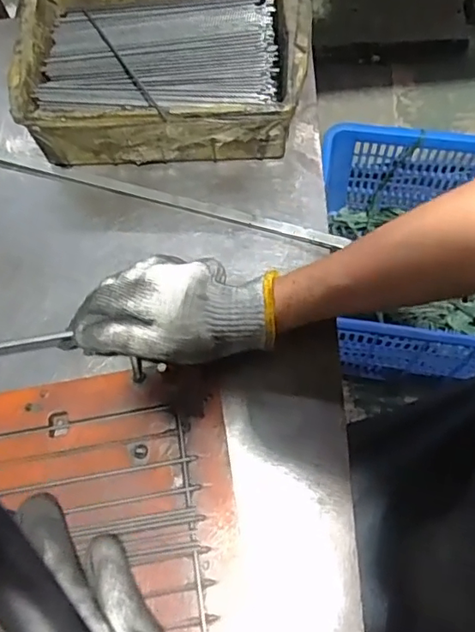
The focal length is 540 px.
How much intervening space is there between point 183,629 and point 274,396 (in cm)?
16.6

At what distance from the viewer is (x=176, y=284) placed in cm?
38.7

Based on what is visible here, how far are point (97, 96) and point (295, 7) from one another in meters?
0.19

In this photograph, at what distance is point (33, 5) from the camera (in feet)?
1.58

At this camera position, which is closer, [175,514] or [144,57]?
[175,514]

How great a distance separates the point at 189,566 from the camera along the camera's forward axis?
38.0 cm

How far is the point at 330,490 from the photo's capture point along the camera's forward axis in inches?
16.08

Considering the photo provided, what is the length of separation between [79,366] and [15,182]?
0.19m

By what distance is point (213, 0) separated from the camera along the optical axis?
0.50 metres

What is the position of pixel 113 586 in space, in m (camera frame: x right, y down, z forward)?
(-0.078, 0.170, 0.358)

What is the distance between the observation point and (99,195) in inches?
19.56

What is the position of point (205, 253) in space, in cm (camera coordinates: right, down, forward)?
(-2.8, -5.5, 47.3)

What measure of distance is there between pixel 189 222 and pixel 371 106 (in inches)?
42.07

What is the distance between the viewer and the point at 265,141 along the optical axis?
0.47 metres

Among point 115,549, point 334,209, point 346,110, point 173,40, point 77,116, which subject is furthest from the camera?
point 346,110

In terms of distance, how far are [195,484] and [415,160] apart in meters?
0.87

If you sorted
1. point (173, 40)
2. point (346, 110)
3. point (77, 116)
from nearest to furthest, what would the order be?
point (77, 116), point (173, 40), point (346, 110)

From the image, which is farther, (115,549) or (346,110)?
(346,110)

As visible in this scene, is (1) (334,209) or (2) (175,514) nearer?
(2) (175,514)

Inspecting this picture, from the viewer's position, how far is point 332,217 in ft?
4.06

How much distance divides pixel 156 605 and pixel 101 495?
0.08 meters

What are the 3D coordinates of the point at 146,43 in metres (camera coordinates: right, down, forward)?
(-0.085, -0.253, 0.487)

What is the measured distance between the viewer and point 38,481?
1.314ft
